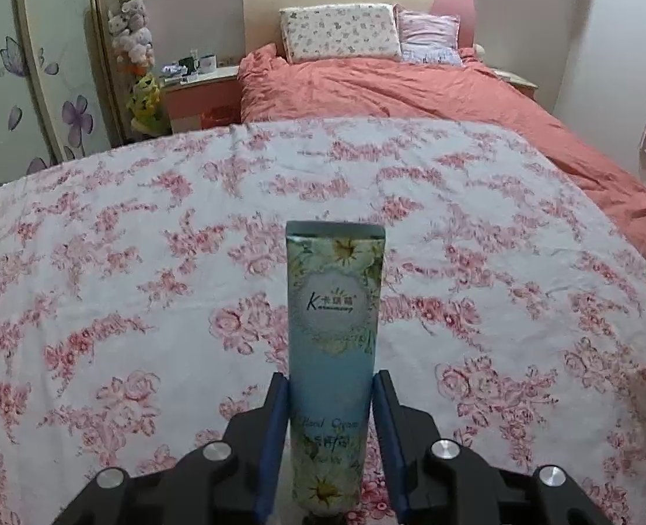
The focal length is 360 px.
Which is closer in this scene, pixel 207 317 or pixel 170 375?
pixel 170 375

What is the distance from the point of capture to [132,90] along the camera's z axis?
5.612 feet

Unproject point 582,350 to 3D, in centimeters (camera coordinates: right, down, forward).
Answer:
(15.1, 4.7, 16.4)

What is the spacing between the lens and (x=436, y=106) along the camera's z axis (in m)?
1.251

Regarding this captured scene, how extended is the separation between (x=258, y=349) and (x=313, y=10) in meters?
2.061

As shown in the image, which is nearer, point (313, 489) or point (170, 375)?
point (313, 489)

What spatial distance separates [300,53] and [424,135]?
165.6 centimetres

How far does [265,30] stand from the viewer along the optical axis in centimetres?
173.4

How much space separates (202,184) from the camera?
280 mm

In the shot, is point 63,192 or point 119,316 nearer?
point 119,316

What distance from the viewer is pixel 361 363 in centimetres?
9.9

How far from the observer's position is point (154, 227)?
23.9 cm

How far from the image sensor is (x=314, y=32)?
1.663m

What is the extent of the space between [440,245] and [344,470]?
0.541 feet

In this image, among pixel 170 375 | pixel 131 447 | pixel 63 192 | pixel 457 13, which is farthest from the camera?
pixel 457 13

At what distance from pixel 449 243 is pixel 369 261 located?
0.491ft

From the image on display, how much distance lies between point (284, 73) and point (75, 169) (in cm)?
135.6

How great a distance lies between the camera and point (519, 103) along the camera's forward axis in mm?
1418

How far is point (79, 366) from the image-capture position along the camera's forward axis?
0.154 m

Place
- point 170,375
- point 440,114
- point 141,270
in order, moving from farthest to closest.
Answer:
point 440,114
point 141,270
point 170,375

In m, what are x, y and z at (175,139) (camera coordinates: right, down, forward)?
(-0.162, -0.138, 0.356)

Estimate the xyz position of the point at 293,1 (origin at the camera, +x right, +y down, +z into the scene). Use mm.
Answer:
(-179, -1504, 1646)

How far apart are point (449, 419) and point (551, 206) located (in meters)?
0.237
